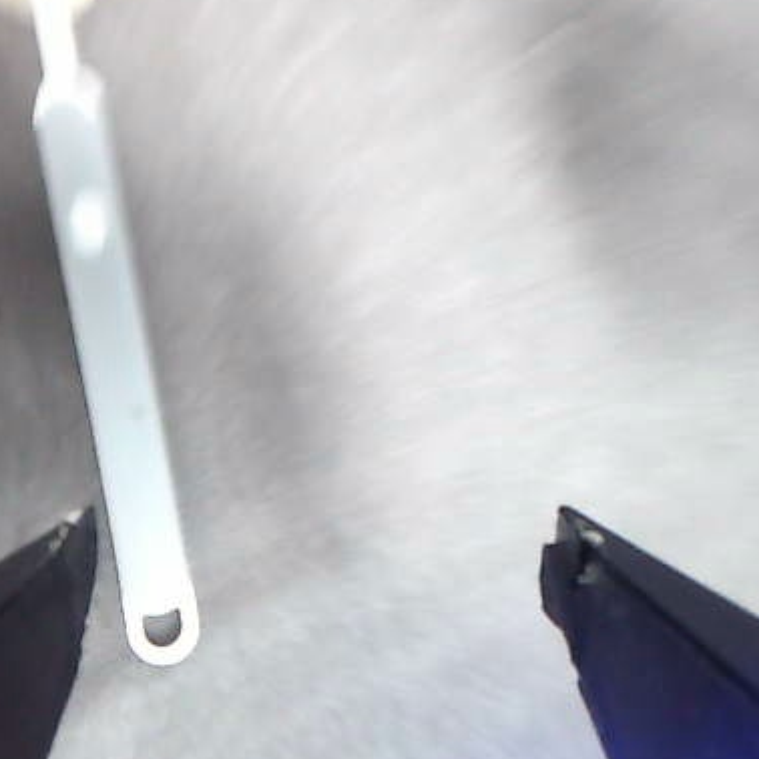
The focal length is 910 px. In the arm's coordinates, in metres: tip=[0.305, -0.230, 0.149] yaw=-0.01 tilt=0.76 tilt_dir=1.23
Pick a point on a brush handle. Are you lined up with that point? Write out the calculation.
Brush handle: at (113, 346)
Where the gripper would land if lowered straight down: (178, 616)
Offset right in the picture ≈ -0.025 m
Offset up in the picture ≈ 0.078 m
Picture right, in the arm's axes = (cos(yaw), sin(yaw)) = (cos(-0.01), sin(-0.01)) = (1.000, -0.010)
Picture up, in the arm's axes = (-sin(yaw), cos(yaw)) = (0.010, 1.000)
Move = offset right · picture right + offset up · picture up = -0.025 · (1.000, -0.010) + 0.078 · (0.010, 1.000) = (-0.024, 0.078) m
Goal = tip + move = (0.305, -0.230) + (-0.024, 0.078) = (0.281, -0.152) m
Length of the move = √((-0.024)² + 0.078²) = 0.082 m
Lined up (within 0.02 m)? 0.082 ≥ 0.02, so no
